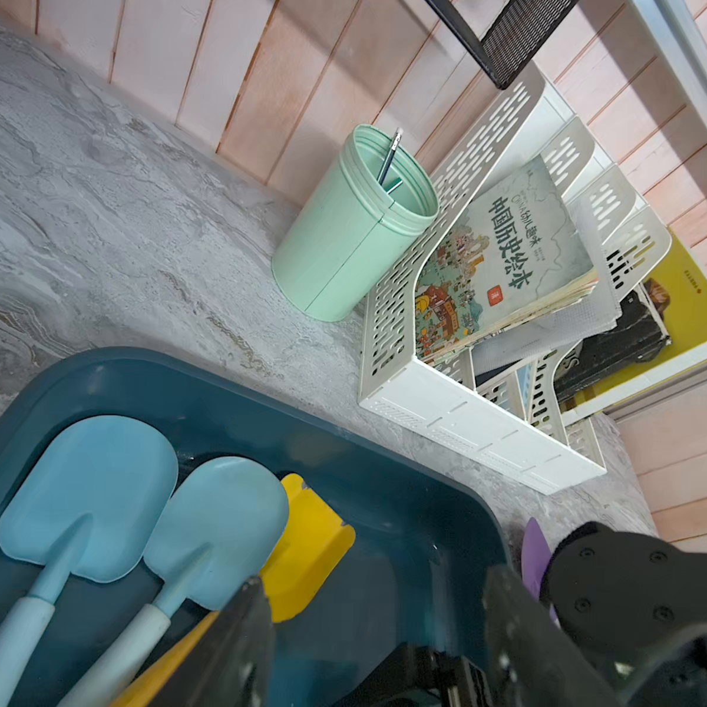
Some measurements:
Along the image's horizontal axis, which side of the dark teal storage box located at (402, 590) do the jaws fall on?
left
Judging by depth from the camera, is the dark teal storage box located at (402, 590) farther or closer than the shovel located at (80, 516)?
farther
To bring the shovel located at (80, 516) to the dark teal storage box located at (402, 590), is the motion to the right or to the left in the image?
right
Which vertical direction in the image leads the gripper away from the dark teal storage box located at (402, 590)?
up
